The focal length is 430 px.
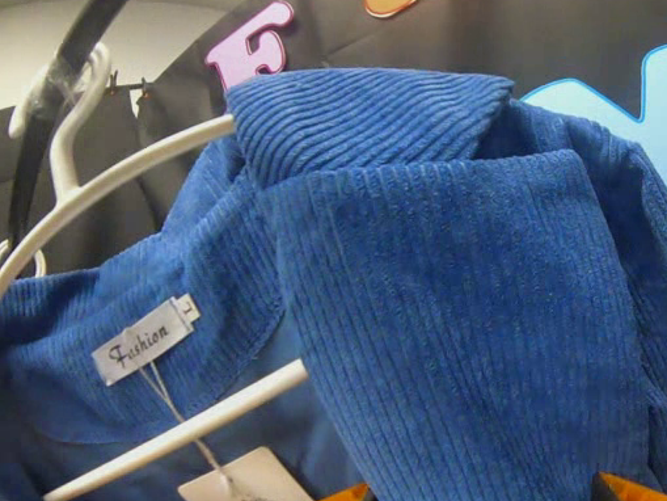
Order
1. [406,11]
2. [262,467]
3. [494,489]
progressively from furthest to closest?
[406,11], [262,467], [494,489]

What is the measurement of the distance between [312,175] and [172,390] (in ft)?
0.334

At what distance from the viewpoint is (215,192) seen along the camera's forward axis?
0.152 metres

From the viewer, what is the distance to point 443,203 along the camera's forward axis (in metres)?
0.099

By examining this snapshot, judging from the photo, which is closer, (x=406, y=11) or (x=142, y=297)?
(x=142, y=297)

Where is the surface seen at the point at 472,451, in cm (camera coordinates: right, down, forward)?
(3.4, 6.1, 9.6)

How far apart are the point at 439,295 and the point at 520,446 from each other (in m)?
0.056

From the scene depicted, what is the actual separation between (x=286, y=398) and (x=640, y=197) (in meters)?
0.139

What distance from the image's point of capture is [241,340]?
0.465ft

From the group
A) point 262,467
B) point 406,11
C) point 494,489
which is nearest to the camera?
point 494,489

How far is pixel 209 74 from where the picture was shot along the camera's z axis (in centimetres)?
101.4

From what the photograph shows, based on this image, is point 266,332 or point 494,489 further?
point 266,332

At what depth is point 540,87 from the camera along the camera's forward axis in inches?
22.89

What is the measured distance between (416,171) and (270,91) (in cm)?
5.6

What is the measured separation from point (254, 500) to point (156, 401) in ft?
0.181

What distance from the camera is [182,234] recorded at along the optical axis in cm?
15.6

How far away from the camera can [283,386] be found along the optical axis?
0.411 feet

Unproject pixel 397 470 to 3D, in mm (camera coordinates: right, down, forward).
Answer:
(13, 67, 100)

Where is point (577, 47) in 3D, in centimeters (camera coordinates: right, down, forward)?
(35.2, -39.5, 53.1)

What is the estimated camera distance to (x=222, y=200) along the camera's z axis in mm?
148

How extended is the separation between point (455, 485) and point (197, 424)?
8.8cm

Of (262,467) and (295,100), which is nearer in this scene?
(295,100)

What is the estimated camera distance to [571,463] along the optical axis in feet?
0.325
